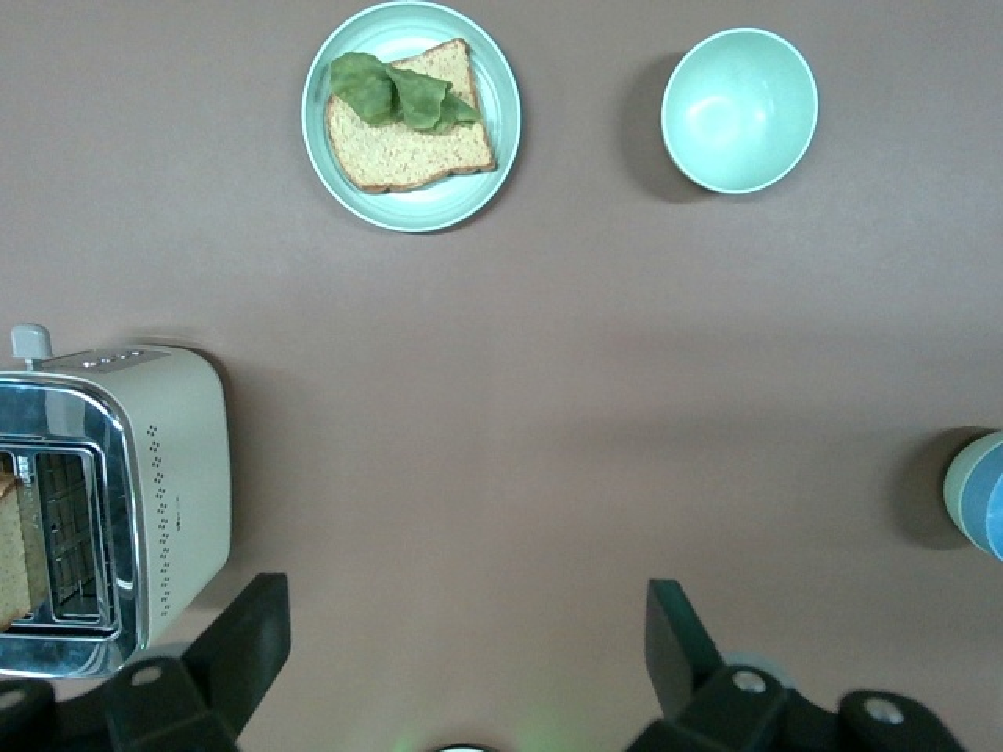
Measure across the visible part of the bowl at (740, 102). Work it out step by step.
Physical size: about 13.2 cm
Edge pixels: (662, 111), (817, 111)
Size in the image = 817 - 662 = 155 px
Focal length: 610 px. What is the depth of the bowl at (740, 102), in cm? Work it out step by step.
Distance from the camera = focal length * physical size / size in the image = 610 * 13.2 / 155 = 51.9 cm
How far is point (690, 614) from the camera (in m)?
0.130
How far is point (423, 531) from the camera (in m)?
0.651
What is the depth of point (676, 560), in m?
0.658
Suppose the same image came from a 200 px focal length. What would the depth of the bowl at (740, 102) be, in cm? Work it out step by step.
Distance from the camera = focal length * physical size / size in the image = 200 * 13.2 / 155 = 17.0 cm
